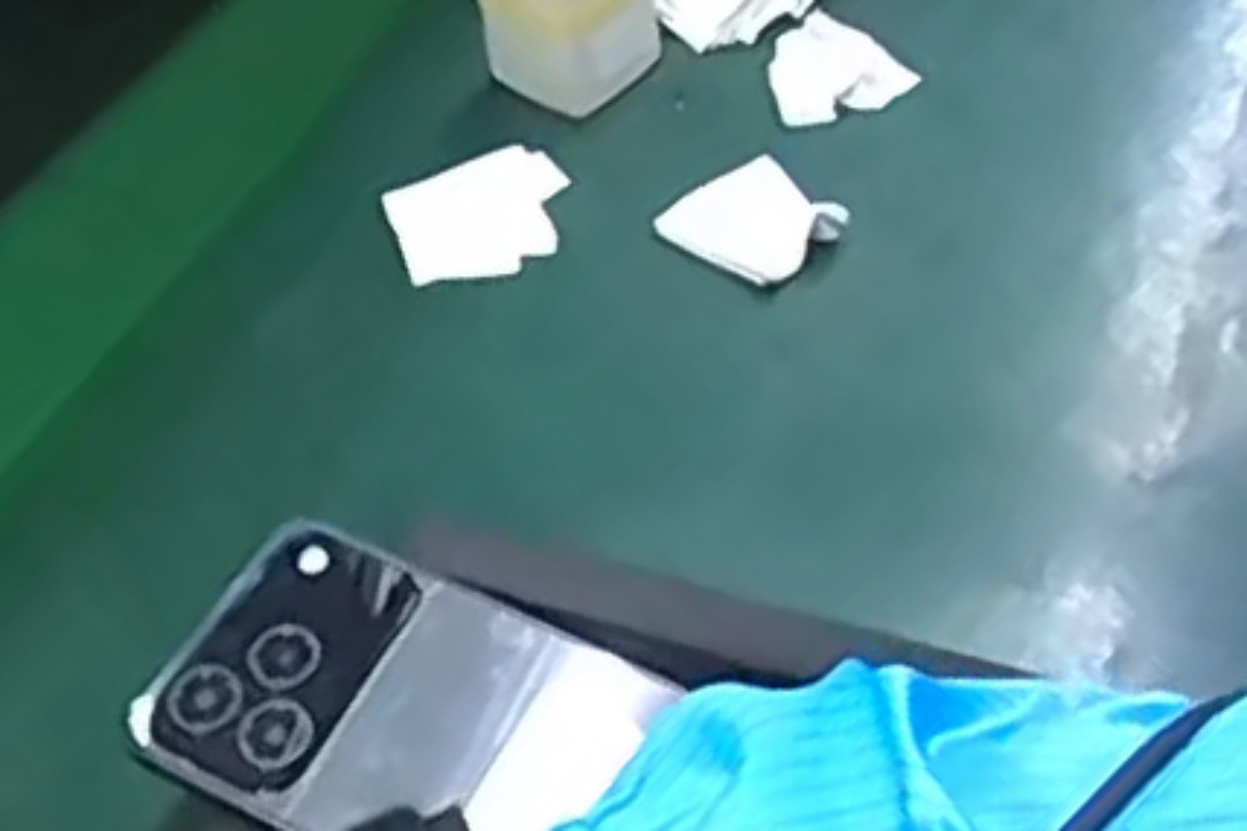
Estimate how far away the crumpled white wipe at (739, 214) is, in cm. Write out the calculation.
Endpoints: (685, 194), (800, 274)
True size ≈ 5.0 cm
Apparent size = √((800 - 685)² + (274 - 194)²) = 140 px
Focal length ≈ 1680 px
Distance from the camera = focal length · true size / apparent size = 1680 · 5.0 / 140 = 60.0 cm
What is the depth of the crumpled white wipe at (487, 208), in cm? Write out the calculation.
Endpoints: (397, 248), (570, 181)
True size ≈ 6.8 cm
Apparent size = √((570 - 397)² + (248 - 181)²) = 186 px
Distance from the camera = focal length · true size / apparent size = 1680 · 6.8 / 186 = 61.4 cm
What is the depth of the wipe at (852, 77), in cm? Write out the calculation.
Endpoints: (766, 74), (919, 74)
True size ≈ 6.0 cm
Apparent size = 919 - 766 = 153 px
Distance from the camera = focal length · true size / apparent size = 1680 · 6.0 / 153 = 65.9 cm
